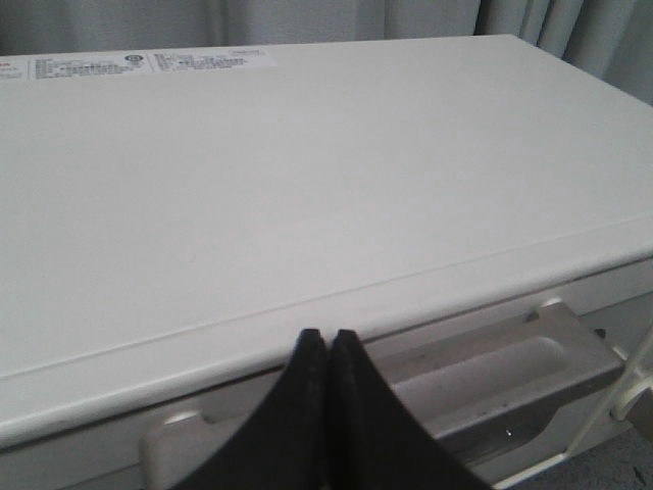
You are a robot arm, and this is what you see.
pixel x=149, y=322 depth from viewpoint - 12.0 cm
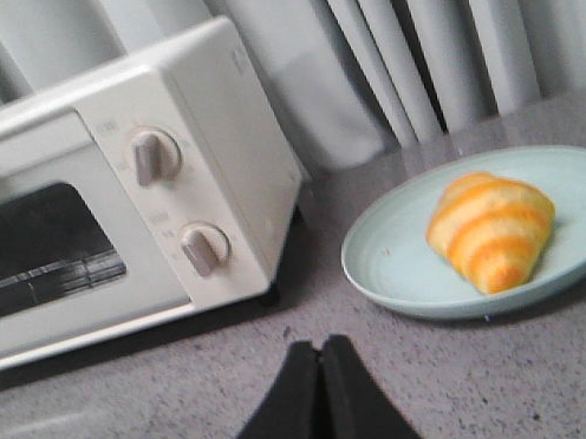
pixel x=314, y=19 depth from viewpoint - 61.4 cm
